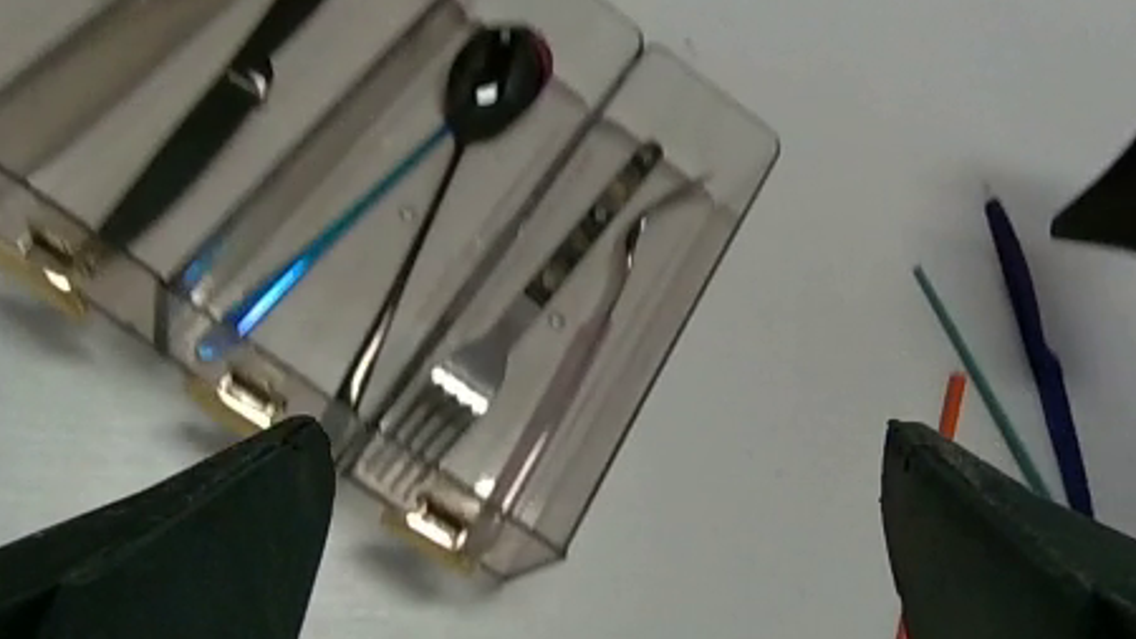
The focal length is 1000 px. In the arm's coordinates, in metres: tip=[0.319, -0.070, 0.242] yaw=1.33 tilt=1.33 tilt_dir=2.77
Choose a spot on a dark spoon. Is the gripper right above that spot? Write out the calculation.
Dark spoon: pixel (458, 160)
Going straight down, the gripper lands at: (313, 623)
Offset right in the picture ≈ 0.037 m
Offset up in the picture ≈ 0.205 m
Picture right, in the arm's axes = (cos(yaw), sin(yaw)) = (cos(1.33), sin(1.33)) = (0.238, 0.971)
Picture up, in the arm's axes = (-sin(yaw), cos(yaw)) = (-0.971, 0.238)
Move = offset right * picture right + offset up * picture up = 0.037 * (0.238, 0.971) + 0.205 * (-0.971, 0.238) = (-0.190, 0.085) m
New position = tip + move = (0.319, -0.070) + (-0.190, 0.085) = (0.129, 0.015) m
Distance to move = sqrt((-0.190)^2 + 0.085^2) = 0.208 m
Lined up (within 0.02 m)? 0.208 >= 0.02, so no
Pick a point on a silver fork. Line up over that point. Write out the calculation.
Silver fork: pixel (465, 377)
Going straight down, the gripper lands at: (313, 623)
Offset right in the picture ≈ 0.047 m
Offset up in the picture ≈ 0.101 m
Picture right, in the arm's axes = (cos(yaw), sin(yaw)) = (cos(1.33), sin(1.33)) = (0.238, 0.971)
Picture up, in the arm's axes = (-sin(yaw), cos(yaw)) = (-0.971, 0.238)
Move = offset right * picture right + offset up * picture up = 0.047 * (0.238, 0.971) + 0.101 * (-0.971, 0.238) = (-0.087, 0.070) m
New position = tip + move = (0.319, -0.070) + (-0.087, 0.070) = (0.232, 0.000) m
Distance to move = sqrt((-0.087)^2 + 0.070^2) = 0.112 m
Lined up to begin with (within 0.02 m)? 0.112 >= 0.02, so no
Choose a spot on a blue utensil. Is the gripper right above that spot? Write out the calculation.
Blue utensil: pixel (306, 258)
Going straight down, the gripper lands at: (313, 623)
Offset right in the picture ≈ -0.021 m
Offset up in the picture ≈ 0.142 m
Picture right, in the arm's axes = (cos(yaw), sin(yaw)) = (cos(1.33), sin(1.33)) = (0.238, 0.971)
Picture up, in the arm's axes = (-sin(yaw), cos(yaw)) = (-0.971, 0.238)
Move = offset right * picture right + offset up * picture up = -0.021 * (0.238, 0.971) + 0.142 * (-0.971, 0.238) = (-0.143, 0.013) m
New position = tip + move = (0.319, -0.070) + (-0.143, 0.013) = (0.176, -0.057) m
Distance to move = sqrt((-0.143)^2 + 0.013^2) = 0.144 m
Lined up (within 0.02 m)? 0.144 >= 0.02, so no
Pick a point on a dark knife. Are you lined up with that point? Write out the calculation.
Dark knife: pixel (243, 74)
Going straight down, the gripper lands at: (313, 623)
Offset right in the picture ≈ -0.058 m
Offset up in the picture ≈ 0.220 m
Picture right, in the arm's axes = (cos(yaw), sin(yaw)) = (cos(1.33), sin(1.33)) = (0.238, 0.971)
Picture up, in the arm's axes = (-sin(yaw), cos(yaw)) = (-0.971, 0.238)
Move = offset right * picture right + offset up * picture up = -0.058 * (0.238, 0.971) + 0.220 * (-0.971, 0.238) = (-0.227, -0.004) m
New position = tip + move = (0.319, -0.070) + (-0.227, -0.004) = (0.092, -0.074) m
Distance to move = sqrt((-0.227)^2 + (-0.004)^2) = 0.227 m
Lined up (within 0.02 m)? 0.227 >= 0.02, so no
